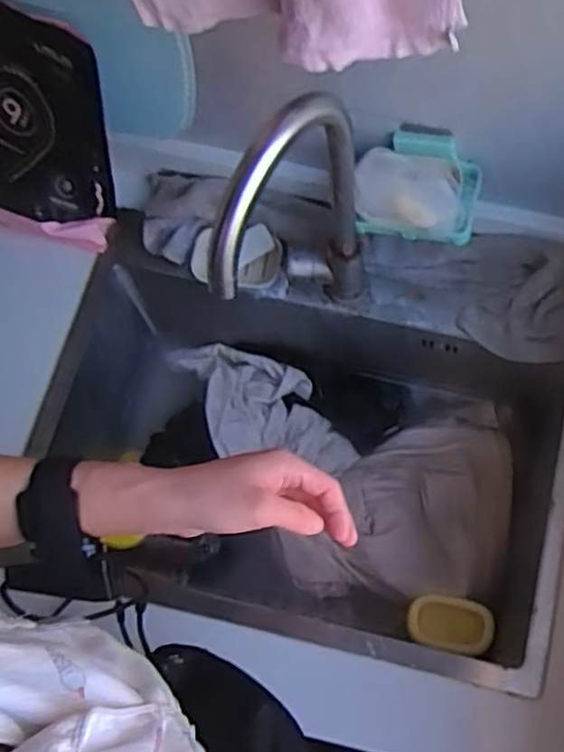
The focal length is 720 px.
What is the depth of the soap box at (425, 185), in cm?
73.5
